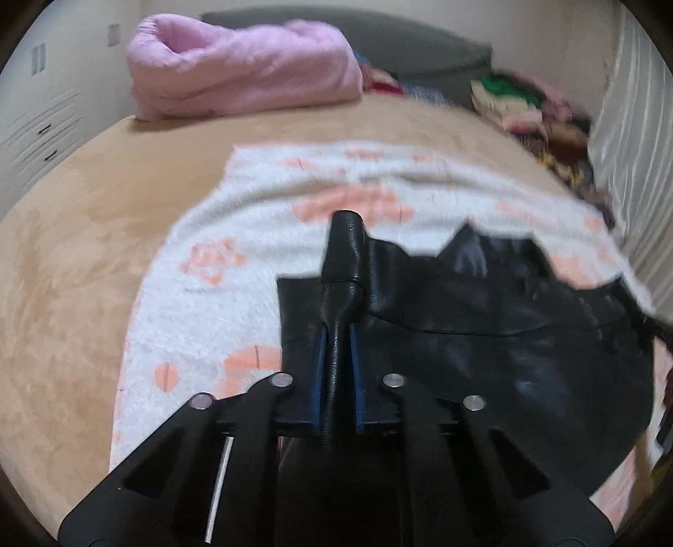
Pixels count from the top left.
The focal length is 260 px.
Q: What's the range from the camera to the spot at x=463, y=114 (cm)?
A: Measured from the camera, the spot at x=463, y=114 is 125.8 centimeters away.
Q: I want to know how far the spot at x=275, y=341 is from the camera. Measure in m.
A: From the lens, the spot at x=275, y=341 is about 0.183 meters away.
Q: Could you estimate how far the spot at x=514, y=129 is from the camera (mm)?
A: From the lens, the spot at x=514, y=129 is about 1115 millimeters away.
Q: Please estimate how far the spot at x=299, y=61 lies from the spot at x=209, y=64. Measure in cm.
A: Taking depth into account, the spot at x=299, y=61 and the spot at x=209, y=64 are 25.4 centimeters apart.
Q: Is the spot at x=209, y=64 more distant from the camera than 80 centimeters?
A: No
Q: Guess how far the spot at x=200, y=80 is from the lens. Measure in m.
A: In camera coordinates, the spot at x=200, y=80 has a depth of 0.490 meters.
